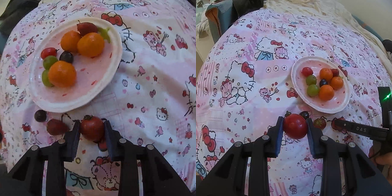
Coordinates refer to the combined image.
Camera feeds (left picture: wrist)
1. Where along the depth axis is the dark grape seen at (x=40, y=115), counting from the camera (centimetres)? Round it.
About 15 cm
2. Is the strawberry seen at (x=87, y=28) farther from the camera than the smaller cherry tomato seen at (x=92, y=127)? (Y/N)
Y
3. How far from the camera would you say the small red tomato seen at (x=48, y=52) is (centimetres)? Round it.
About 16 cm
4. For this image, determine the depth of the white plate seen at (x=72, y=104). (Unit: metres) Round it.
About 0.12 m
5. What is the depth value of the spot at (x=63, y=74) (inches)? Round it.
About 5 in
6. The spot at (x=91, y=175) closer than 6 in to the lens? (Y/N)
Y
